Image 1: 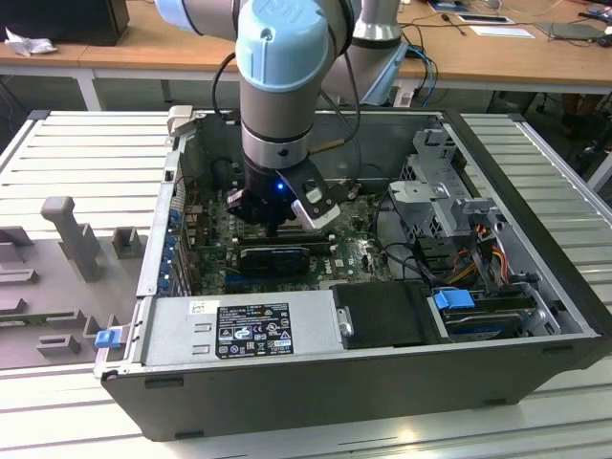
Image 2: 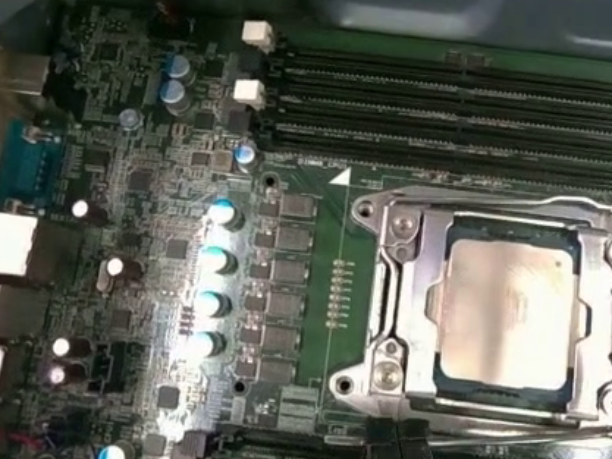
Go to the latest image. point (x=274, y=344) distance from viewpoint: 17.8 cm
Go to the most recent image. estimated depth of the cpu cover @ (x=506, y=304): 17.2 cm
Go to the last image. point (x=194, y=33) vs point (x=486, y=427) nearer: Point (x=486, y=427)
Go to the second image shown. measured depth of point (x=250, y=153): 18.6 cm
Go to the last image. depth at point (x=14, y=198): 19.1 cm
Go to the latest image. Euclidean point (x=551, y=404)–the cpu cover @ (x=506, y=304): 3.3 cm
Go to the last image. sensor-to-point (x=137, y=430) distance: 18.3 cm
